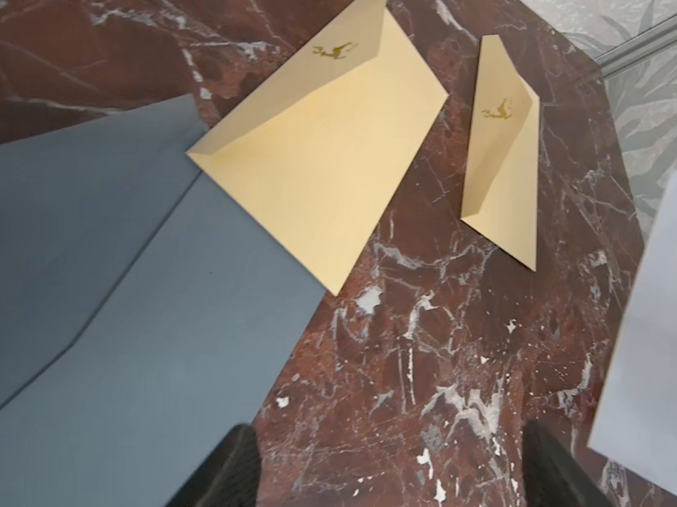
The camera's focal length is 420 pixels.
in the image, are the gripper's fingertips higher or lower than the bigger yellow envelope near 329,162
lower
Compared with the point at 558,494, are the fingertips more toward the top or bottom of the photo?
top
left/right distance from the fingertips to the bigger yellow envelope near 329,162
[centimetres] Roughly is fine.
left 4 centimetres
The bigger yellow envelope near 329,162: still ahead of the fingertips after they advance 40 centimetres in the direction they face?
nope
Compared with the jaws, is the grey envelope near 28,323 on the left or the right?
left
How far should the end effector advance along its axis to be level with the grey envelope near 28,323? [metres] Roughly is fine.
around 0.06 metres
